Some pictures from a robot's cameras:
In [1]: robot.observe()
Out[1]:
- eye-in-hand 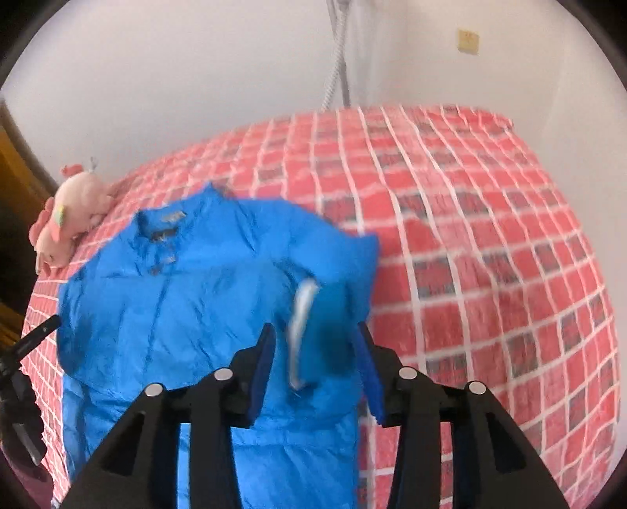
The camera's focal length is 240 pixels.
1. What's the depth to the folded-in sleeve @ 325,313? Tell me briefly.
About 180mm.
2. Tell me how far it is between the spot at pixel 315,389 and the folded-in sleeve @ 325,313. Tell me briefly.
Around 60mm.
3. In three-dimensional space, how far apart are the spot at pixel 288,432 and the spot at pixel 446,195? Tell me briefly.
Best guess: 313mm.
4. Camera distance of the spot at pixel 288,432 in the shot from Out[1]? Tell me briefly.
About 154mm.
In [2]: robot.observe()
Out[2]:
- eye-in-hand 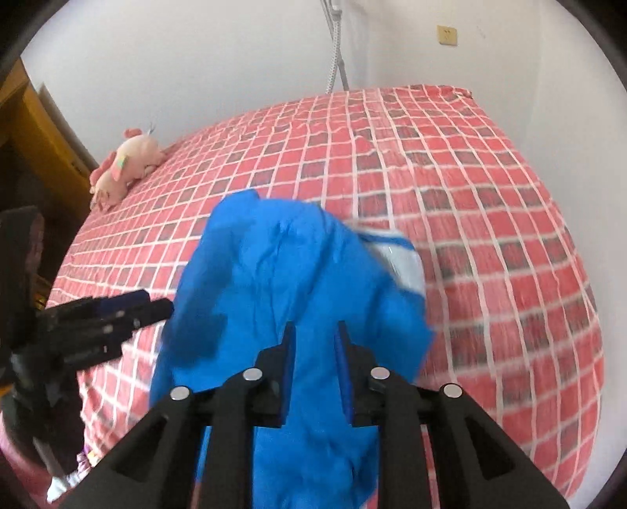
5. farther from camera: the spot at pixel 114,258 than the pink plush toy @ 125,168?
Nope
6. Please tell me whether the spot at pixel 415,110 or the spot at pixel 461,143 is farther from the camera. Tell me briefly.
Farther: the spot at pixel 415,110
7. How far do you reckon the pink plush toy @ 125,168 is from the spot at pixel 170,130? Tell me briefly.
Estimated: 657mm.
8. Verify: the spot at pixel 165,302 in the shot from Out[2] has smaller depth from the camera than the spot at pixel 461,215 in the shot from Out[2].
Yep
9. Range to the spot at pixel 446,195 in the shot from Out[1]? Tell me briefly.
Close to 267mm.
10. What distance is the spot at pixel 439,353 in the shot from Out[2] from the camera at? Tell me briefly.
Roughly 201mm.
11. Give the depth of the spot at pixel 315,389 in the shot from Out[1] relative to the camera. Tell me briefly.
Depth: 164mm.
